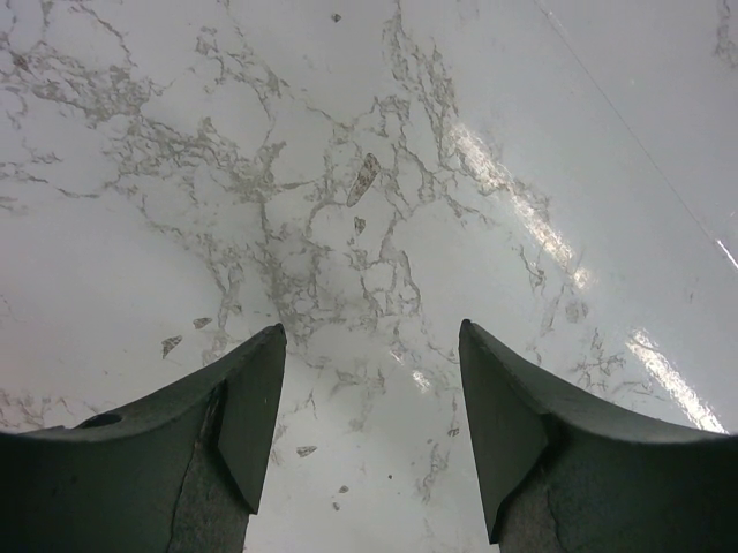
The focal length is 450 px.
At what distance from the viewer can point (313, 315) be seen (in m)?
0.230

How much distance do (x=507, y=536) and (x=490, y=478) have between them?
0.015 m

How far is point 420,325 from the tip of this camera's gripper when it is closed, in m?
0.091

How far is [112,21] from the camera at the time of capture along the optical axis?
0.623ft

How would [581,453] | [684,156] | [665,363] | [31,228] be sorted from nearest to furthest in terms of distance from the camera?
1. [581,453]
2. [31,228]
3. [684,156]
4. [665,363]

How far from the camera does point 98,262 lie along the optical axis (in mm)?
213

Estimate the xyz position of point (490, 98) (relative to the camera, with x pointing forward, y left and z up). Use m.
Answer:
(0.213, -0.055, 0.085)

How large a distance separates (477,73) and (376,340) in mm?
139

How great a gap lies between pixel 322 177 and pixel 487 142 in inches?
3.20

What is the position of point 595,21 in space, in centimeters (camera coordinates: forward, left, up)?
(21.0, -10.3, 12.0)

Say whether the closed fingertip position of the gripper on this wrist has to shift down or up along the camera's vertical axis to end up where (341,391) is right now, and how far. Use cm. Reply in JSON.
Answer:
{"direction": "down", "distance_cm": 4.2}

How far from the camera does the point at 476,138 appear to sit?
217 mm

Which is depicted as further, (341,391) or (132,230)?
(341,391)

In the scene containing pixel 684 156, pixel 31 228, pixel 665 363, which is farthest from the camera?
pixel 665 363

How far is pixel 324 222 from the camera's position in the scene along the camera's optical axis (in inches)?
8.64

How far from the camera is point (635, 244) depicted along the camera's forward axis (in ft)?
0.782

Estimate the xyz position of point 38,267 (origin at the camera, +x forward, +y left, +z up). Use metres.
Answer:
(0.210, 0.158, 0.005)

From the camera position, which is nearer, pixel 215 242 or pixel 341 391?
pixel 215 242

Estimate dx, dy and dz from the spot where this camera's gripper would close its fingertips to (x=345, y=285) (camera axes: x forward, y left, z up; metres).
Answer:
(0.079, 0.013, 0.015)

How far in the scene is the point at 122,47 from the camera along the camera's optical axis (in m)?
0.193

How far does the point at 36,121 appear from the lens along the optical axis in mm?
196

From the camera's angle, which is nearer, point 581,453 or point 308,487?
point 581,453

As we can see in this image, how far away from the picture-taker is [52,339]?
21.9cm

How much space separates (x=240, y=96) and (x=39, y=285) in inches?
5.15

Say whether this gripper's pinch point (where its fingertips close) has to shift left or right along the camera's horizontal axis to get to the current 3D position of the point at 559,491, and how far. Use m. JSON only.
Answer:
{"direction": "right", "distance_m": 0.030}

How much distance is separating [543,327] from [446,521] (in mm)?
131

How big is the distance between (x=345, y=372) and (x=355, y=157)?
0.362ft
